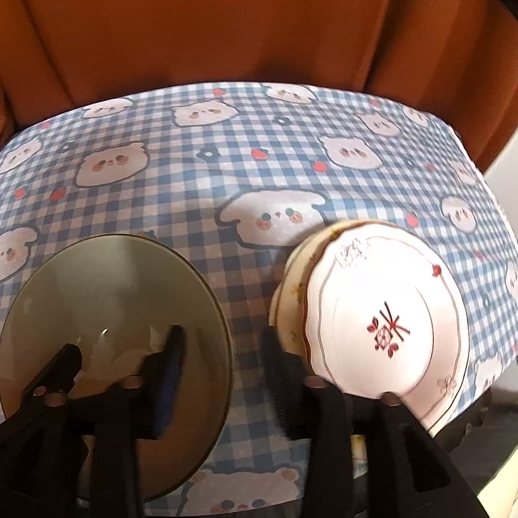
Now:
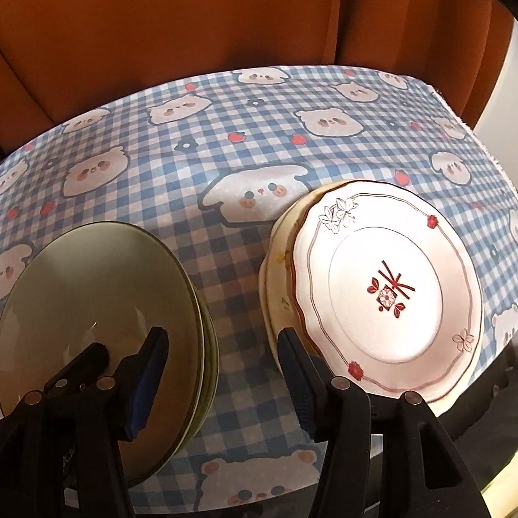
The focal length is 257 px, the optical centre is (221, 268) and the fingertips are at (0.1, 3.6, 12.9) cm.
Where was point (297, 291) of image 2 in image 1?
[307, 325]
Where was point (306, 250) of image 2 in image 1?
[319, 286]
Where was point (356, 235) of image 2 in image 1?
[365, 275]
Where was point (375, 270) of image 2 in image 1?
[377, 310]
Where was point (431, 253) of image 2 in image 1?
[430, 300]
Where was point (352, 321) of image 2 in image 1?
[350, 357]
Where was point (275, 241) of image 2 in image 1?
[290, 272]
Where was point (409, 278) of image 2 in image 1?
[406, 321]
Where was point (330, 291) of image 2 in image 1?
[334, 326]
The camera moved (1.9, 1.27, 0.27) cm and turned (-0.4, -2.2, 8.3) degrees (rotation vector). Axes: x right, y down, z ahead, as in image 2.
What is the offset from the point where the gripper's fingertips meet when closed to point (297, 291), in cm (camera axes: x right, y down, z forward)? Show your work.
Match in image 1: (307, 325)
Lens distortion: too large to triangulate
Depth by eye ≈ 14.8 cm
Right of the camera = (x − centre x) × depth ÷ focal length = (297 − 221) × 14.8 ÷ 257 = 4.4 cm
Down from the camera = (y − centre y) × depth ÷ focal length = (291 − 268) × 14.8 ÷ 257 = 1.3 cm
Offset = (right, down, depth) − fingertips = (4.4, 1.3, 14.8) − (0.1, 3.6, 12.9) = (4.3, -2.3, 1.9) cm
Would closing now pinch that exact spot? no
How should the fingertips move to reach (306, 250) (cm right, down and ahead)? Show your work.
Match in image 1: (319, 286)
Lens distortion: too large to triangulate
Depth by eye ≈ 16.1 cm
Right of the camera ≈ 5.5 cm
Down from the camera ≈ -1.2 cm
Offset = (right, down, depth) − fingertips = (5.5, -1.2, 16.1) − (0.1, 3.6, 12.9) = (5.4, -4.8, 3.2) cm
Would closing now pinch that exact spot? no
